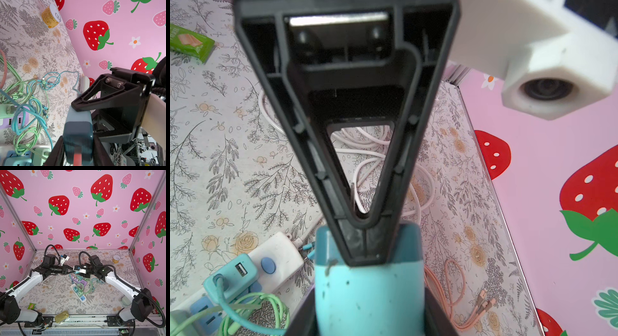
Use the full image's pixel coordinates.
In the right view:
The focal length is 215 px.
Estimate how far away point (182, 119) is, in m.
0.314
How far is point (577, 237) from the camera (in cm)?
41.7
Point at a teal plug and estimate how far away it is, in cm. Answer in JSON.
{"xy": [369, 307], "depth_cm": 7.5}
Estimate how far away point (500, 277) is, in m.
0.436
